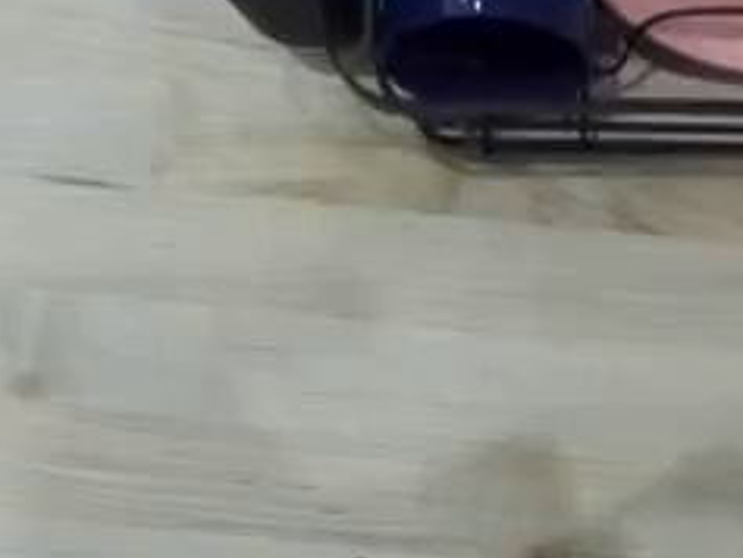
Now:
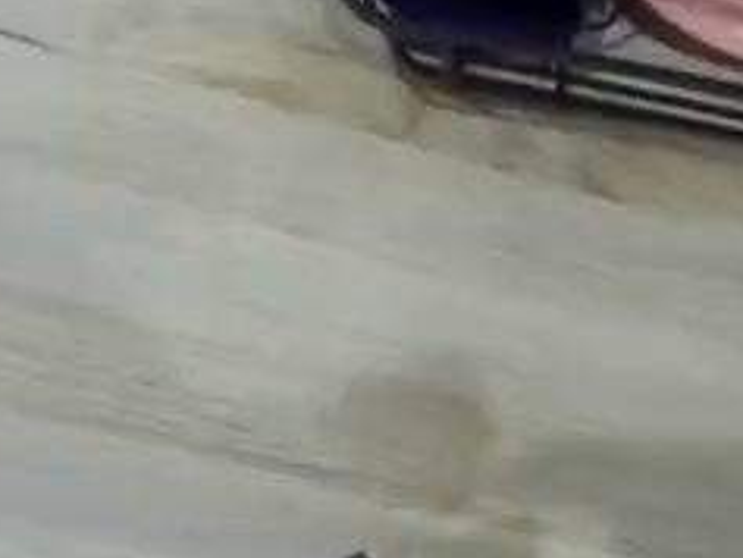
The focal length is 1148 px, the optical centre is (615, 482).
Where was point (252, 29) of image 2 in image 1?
[290, 135]
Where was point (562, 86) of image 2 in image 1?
[587, 134]
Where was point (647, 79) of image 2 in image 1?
[668, 113]
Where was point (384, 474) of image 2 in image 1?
[471, 535]
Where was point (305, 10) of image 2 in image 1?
[336, 109]
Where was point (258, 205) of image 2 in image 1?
[319, 297]
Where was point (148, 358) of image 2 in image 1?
[239, 458]
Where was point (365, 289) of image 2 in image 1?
[428, 361]
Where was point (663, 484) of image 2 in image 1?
out of view
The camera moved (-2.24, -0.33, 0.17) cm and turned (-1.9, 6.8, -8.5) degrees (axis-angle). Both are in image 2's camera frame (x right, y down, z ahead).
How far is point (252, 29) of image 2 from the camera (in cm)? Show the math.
Match in image 1: (290, 135)
Lens distortion: small
Corrected for the turn = (290, 135) rotated by (1.9, -6.8, 8.5) degrees = (195, 21)
Parallax in x = 195 - 252 = -57 px
Pixels from centre = 195 - 615 = -420 px
Depth = (focal length · move right - pixels from centre · move ahead) / parallax = (1148 · (-2.24) - (-420) · 0.17) / (-57) = (-2571.52 - (-71.4)) / (-57) = -2500.12 / (-57) = 43.9 cm
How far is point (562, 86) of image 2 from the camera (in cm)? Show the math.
Match in image 1: (587, 134)
Lens distortion: small
Corrected for the turn = (587, 134) rotated by (1.9, -6.8, 8.5) degrees = (505, 79)
Parallax in x = 505 - 562 = -57 px
Pixels from centre = 505 - 615 = -110 px
Depth = (focal length · move right - pixels from centre · move ahead) / parallax = (1148 · (-2.24) - (-110) · 0.17) / (-57) = (-2571.52 - (-18.7)) / (-57) = -2552.82 / (-57) = 44.8 cm
